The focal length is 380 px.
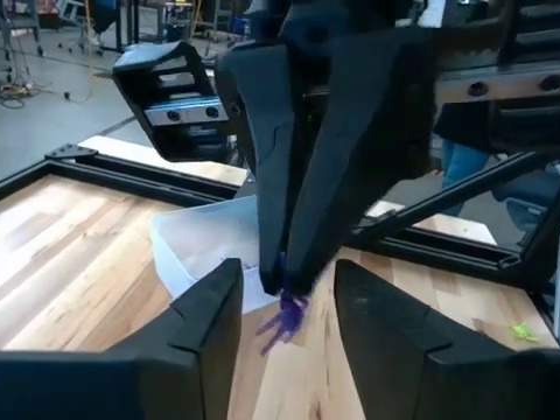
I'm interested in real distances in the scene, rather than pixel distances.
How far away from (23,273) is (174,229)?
6.60 inches

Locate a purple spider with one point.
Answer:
(285, 317)

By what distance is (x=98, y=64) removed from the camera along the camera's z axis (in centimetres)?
482.2

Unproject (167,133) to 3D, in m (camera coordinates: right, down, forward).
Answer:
(-0.056, -0.038, 0.186)

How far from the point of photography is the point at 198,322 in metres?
0.067

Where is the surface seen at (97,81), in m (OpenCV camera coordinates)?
(-2.151, -1.518, 4.314)

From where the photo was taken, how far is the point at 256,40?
14.3 centimetres

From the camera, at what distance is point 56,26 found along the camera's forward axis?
5.064m

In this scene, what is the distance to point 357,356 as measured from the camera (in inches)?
3.52

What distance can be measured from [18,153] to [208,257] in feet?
9.115

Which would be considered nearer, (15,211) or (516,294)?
(15,211)

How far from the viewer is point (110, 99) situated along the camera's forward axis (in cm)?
389.0

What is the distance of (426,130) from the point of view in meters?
0.126

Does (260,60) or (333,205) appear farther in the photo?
(260,60)

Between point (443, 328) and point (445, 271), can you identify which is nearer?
point (443, 328)

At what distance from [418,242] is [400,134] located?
490mm

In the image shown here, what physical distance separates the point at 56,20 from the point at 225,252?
239.16 inches

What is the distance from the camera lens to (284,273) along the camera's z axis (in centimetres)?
9.8
